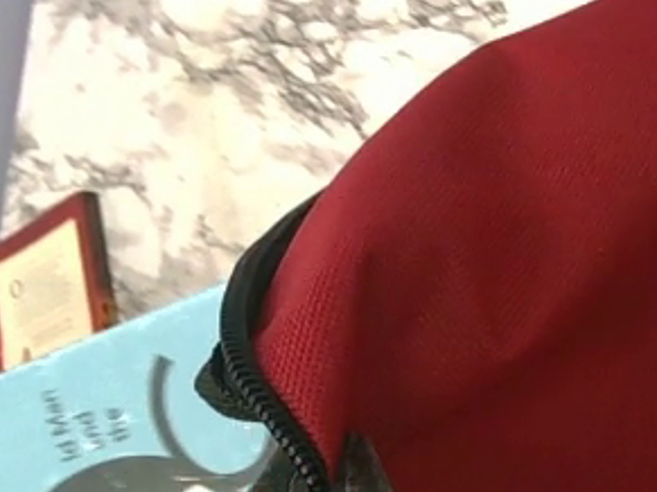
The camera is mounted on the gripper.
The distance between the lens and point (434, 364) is 0.16 m.
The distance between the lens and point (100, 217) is 0.62 m.
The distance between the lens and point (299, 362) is 0.12 m.
